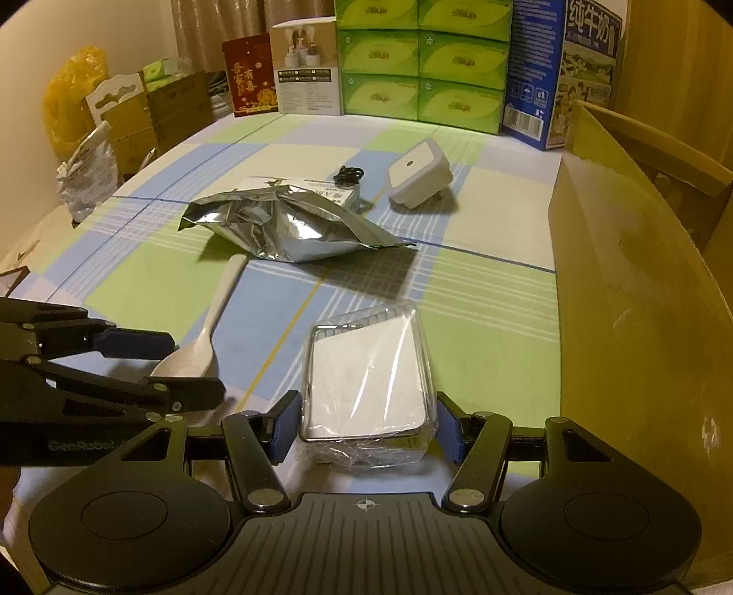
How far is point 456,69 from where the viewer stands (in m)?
0.395

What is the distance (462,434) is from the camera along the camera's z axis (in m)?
0.095

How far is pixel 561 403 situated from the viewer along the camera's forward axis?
174mm

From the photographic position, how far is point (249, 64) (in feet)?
1.558

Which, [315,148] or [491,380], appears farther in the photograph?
[315,148]

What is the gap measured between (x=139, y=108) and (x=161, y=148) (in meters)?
0.178

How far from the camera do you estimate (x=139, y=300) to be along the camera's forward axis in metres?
0.246

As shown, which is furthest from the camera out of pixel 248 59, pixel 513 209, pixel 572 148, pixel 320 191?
pixel 248 59

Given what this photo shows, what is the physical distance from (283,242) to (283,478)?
0.170m

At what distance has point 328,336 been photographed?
14.7cm

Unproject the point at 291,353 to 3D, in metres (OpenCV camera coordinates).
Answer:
(-0.046, 0.023, 0.209)

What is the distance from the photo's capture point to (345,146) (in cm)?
42.0

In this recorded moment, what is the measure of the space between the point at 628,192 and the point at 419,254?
6.81 inches

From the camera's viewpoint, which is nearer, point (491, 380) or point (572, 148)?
point (491, 380)

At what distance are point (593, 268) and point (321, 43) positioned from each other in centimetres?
52.6

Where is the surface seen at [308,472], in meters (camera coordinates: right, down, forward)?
(-0.028, 0.078, 0.157)

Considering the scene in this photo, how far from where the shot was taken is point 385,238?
23.4 centimetres

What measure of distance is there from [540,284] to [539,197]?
0.491ft

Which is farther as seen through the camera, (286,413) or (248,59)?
(248,59)

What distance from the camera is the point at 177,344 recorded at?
21.4cm

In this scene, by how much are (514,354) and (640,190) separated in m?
0.128

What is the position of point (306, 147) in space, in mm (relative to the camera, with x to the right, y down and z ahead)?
(-80, -232, 426)

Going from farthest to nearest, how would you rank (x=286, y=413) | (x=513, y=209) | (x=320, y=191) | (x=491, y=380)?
(x=513, y=209)
(x=320, y=191)
(x=491, y=380)
(x=286, y=413)
